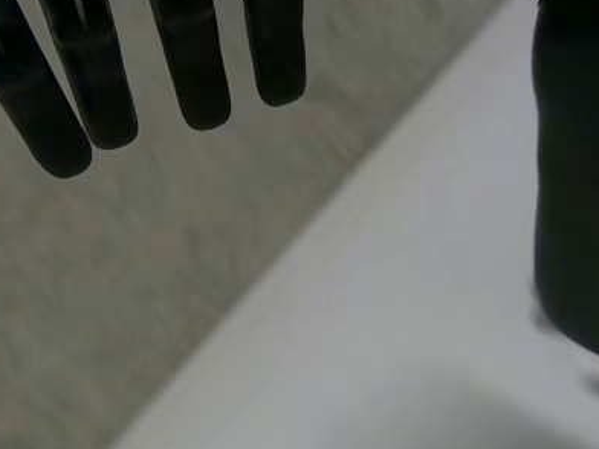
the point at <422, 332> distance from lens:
43.0 cm
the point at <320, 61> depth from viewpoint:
74.2 cm
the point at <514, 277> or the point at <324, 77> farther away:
The point at <324, 77>
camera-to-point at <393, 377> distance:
41.5 cm
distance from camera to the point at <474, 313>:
40.4 cm
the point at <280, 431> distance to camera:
46.6 cm
